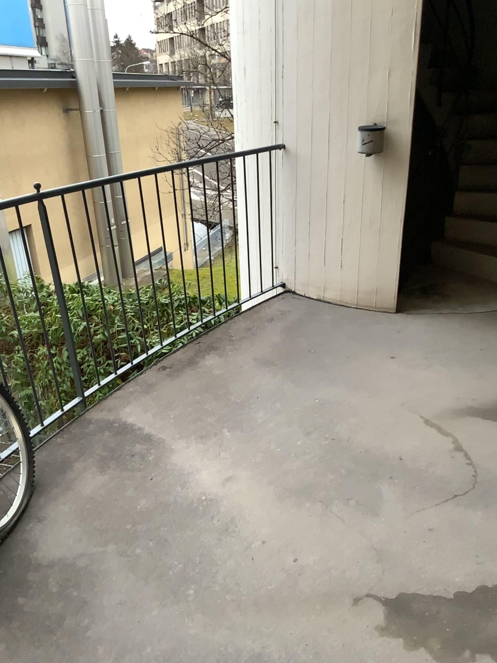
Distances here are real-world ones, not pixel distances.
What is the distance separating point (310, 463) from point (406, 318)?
1659 millimetres

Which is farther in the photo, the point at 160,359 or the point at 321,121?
the point at 321,121

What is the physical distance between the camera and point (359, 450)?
2264 millimetres

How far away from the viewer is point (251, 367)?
295 cm

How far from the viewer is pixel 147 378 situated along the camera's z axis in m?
2.85

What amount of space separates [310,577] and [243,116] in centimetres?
321

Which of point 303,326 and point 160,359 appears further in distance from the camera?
point 303,326

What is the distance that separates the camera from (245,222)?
419 centimetres

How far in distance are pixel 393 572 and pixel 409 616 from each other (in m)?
0.15

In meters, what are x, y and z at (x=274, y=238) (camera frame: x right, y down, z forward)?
(0.20, -0.64, 4.11)

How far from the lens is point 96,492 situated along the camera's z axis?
205 cm

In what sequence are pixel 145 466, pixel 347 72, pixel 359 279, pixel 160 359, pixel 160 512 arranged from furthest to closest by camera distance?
1. pixel 359 279
2. pixel 347 72
3. pixel 160 359
4. pixel 145 466
5. pixel 160 512

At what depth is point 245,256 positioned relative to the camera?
4.24 m

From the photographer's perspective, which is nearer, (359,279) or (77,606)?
(77,606)

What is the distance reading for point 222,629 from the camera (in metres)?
1.52

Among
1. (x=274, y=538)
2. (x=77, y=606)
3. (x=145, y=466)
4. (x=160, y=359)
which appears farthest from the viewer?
(x=160, y=359)

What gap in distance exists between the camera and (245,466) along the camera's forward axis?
2180 mm

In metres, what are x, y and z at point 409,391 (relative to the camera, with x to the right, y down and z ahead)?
(0.79, 0.33, 2.69)

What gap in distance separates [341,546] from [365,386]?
1089mm

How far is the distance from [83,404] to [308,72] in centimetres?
236

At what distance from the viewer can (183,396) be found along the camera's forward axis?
2.69 metres

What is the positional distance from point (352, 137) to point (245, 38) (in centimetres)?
111

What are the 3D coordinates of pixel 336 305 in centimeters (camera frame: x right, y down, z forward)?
(61, -13, 376)
